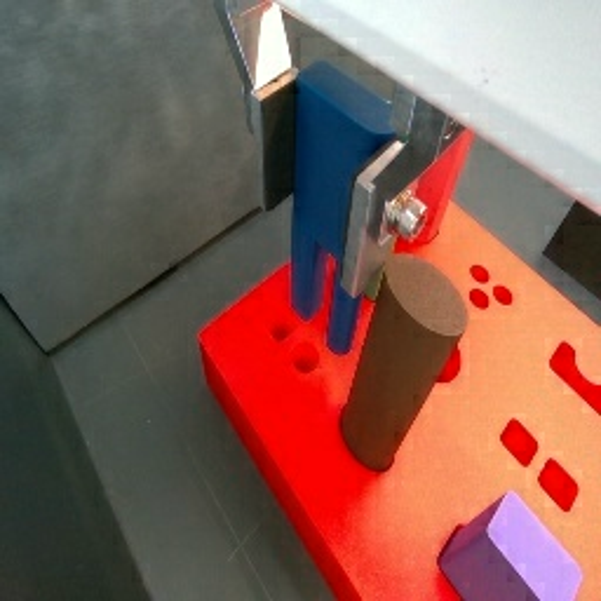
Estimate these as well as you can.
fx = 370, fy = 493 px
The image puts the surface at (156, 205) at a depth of 31.7 cm.
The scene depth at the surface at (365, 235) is 11.8 cm.
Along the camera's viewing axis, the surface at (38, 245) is 27.3 cm out.
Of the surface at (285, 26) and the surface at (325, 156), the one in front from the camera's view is the surface at (325, 156).
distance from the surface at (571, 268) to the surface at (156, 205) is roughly 39.5 cm
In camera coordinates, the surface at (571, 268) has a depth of 35.7 cm.
